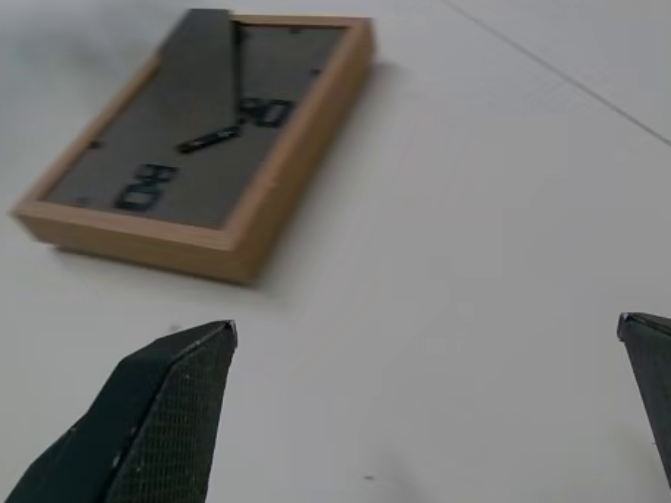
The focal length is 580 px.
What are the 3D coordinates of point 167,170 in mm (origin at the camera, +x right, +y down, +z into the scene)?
(-70, -34, 249)

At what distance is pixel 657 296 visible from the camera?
18.0 cm

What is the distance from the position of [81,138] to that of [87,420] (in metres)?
0.240

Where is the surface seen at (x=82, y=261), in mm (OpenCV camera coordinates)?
(-108, 5, 254)

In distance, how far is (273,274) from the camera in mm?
223

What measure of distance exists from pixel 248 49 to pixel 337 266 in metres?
0.143

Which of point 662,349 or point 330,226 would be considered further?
point 330,226

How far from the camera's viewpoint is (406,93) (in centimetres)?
28.6

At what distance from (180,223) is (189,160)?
0.039m

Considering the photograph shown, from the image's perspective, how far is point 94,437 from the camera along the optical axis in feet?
0.207

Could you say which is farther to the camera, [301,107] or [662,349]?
[301,107]

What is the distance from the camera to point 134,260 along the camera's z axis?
0.789 ft

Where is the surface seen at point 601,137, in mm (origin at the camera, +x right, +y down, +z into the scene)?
(113, -49, 241)

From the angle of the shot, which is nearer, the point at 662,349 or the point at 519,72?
the point at 662,349

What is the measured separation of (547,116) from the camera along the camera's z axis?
257mm

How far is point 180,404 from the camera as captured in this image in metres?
0.075

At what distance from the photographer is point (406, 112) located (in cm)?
27.6

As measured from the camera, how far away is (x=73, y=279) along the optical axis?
24.8 cm

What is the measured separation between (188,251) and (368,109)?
0.388 ft

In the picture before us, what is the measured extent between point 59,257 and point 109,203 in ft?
0.132

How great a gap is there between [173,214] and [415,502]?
0.459 ft
